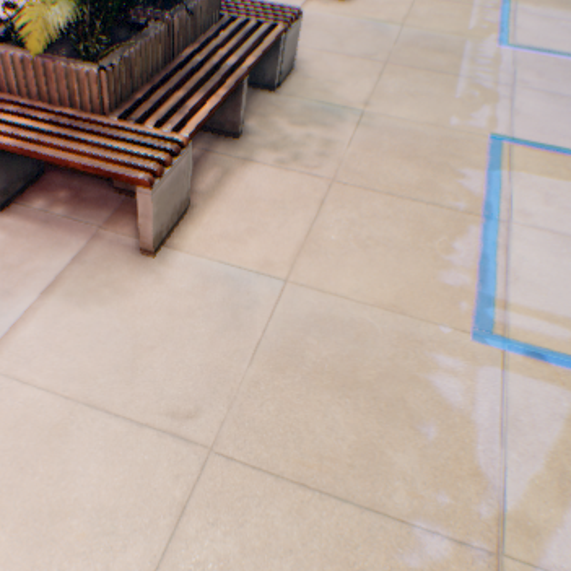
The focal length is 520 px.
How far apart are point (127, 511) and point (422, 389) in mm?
1885

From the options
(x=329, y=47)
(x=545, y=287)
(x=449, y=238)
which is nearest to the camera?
(x=545, y=287)

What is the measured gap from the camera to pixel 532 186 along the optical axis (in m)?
5.35

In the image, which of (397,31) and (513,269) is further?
(397,31)

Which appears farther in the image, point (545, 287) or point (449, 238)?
point (449, 238)

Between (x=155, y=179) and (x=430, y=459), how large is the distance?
2.44 m

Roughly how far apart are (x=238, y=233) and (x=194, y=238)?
1.16 feet

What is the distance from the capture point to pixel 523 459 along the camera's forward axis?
299 cm

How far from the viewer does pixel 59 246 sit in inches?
148

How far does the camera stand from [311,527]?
8.04 feet

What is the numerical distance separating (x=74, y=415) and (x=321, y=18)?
736cm

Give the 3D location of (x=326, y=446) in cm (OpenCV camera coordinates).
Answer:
(22, 89, 283)

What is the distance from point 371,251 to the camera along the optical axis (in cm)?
426

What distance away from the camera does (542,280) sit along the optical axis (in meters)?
4.28

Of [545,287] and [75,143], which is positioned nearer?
[75,143]

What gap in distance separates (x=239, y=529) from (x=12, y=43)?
13.8 feet

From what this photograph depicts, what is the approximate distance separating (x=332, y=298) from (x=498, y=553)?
1.86m

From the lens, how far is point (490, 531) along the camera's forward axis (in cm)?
262

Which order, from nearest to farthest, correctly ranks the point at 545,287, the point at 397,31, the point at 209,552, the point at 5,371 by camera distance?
the point at 209,552 < the point at 5,371 < the point at 545,287 < the point at 397,31

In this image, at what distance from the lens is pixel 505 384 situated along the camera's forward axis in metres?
3.40

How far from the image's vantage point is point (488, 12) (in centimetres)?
934

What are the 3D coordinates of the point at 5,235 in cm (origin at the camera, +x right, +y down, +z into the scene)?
(-213, -38, 377)

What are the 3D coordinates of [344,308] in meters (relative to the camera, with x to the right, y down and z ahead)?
(0.38, 0.18, 3.71)
